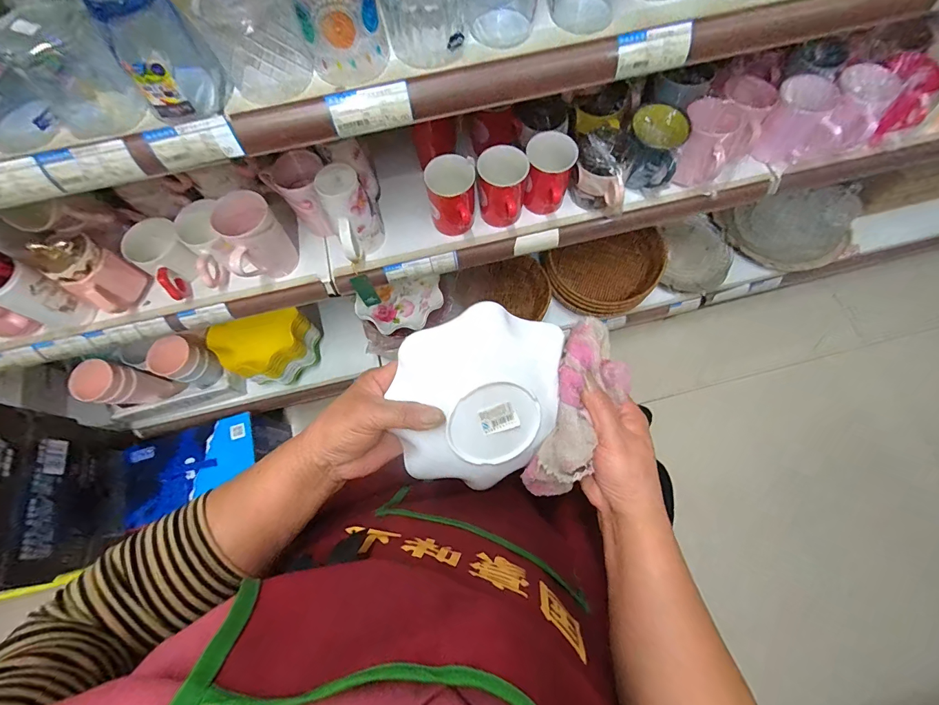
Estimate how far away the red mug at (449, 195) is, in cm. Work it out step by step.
Edges: (451, 153), (451, 237)
True size ≈ 13.4 cm
Apparent size = 237 - 153 = 84 px
Focal length ≈ 400 px
Distance = focal length × true size / apparent size = 400 × 13.4 / 84 = 63.8 cm
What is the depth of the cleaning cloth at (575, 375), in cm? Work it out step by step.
Edges: (599, 319), (540, 496)
True size ≈ 16.2 cm
Apparent size = √((599 - 540)² + (496 - 319)²) = 187 px
Distance = focal length × true size / apparent size = 400 × 16.2 / 187 = 34.7 cm
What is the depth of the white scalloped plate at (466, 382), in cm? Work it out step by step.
Edges: (477, 302), (477, 490)
True size ≈ 15.9 cm
Apparent size = 490 - 302 = 188 px
Distance = focal length × true size / apparent size = 400 × 15.9 / 188 = 33.8 cm
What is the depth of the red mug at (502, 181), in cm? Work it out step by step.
Edges: (501, 144), (501, 228)
True size ≈ 13.4 cm
Apparent size = 228 - 144 = 84 px
Distance = focal length × true size / apparent size = 400 × 13.4 / 84 = 63.8 cm
